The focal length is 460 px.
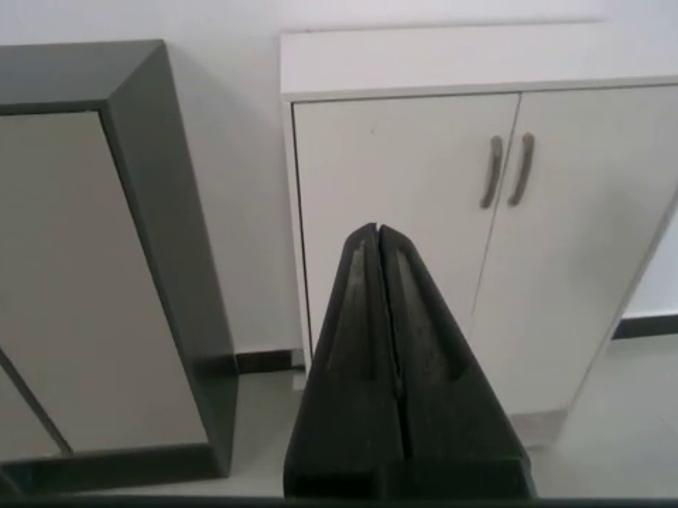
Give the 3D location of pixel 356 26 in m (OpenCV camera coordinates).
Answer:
(0.022, -0.296, 0.607)

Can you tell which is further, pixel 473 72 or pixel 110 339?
pixel 110 339

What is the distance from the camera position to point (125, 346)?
56.7 cm

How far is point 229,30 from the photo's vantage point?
59.2cm

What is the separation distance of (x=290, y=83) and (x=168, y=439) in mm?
566

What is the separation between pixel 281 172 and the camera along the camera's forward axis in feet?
2.358

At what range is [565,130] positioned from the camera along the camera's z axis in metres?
0.457

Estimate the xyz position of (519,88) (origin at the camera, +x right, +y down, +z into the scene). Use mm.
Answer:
(164, -151, 426)

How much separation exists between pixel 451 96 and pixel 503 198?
0.135 meters

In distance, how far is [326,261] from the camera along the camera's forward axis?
0.521 meters

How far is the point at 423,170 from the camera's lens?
0.466 meters

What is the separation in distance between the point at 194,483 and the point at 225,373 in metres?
0.196

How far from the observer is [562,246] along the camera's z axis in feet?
1.794

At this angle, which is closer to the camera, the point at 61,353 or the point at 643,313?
the point at 61,353

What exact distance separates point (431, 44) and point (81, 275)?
46.9cm

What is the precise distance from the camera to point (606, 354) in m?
0.995

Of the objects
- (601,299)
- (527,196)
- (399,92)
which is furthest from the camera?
(601,299)

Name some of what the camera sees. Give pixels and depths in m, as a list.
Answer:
- cabinet (413, 184): 0.475 m
- handles (526, 170): 0.472 m
